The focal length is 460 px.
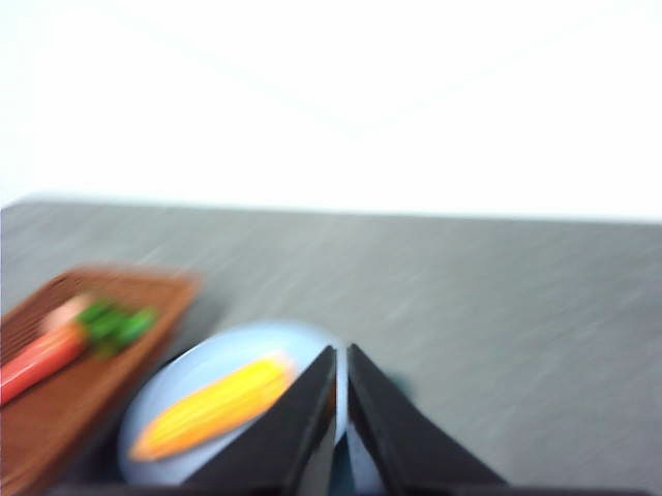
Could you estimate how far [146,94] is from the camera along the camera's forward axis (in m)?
0.783

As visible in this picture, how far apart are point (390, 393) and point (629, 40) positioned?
682 mm

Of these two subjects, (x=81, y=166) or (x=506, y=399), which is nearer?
(x=506, y=399)

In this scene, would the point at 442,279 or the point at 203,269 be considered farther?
the point at 203,269

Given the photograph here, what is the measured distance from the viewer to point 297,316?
575 mm

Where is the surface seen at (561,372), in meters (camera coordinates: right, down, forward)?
(0.223, 0.127, 0.471)

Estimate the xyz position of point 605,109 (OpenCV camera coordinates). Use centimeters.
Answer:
(36.5, -18.9, 64.2)

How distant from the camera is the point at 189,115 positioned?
785 millimetres

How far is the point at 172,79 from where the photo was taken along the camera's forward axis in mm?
759

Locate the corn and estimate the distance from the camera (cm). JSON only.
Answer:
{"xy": [212, 405], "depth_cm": 40.7}

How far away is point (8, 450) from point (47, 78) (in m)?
0.652

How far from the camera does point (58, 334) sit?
49.6cm

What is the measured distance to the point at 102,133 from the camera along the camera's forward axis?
84.0 centimetres

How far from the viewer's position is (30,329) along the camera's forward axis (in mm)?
522

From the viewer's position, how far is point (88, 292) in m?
0.578

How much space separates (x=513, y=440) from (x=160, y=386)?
329 millimetres

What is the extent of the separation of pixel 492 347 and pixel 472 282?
0.123m

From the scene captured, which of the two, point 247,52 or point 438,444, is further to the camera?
point 247,52
